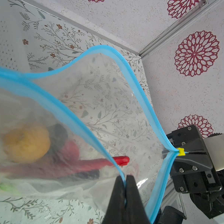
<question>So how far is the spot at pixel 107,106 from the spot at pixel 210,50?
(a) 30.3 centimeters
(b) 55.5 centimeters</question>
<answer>b</answer>
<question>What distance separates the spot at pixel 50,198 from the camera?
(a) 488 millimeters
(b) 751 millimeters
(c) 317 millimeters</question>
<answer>c</answer>
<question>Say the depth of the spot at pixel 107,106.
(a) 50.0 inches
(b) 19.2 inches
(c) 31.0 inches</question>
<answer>b</answer>
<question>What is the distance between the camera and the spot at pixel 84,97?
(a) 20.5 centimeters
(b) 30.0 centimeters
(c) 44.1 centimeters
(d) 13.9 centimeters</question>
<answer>c</answer>
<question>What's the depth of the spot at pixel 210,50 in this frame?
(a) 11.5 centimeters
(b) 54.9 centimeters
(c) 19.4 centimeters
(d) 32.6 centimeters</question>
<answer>b</answer>
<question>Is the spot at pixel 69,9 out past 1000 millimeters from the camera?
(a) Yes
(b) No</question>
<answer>b</answer>
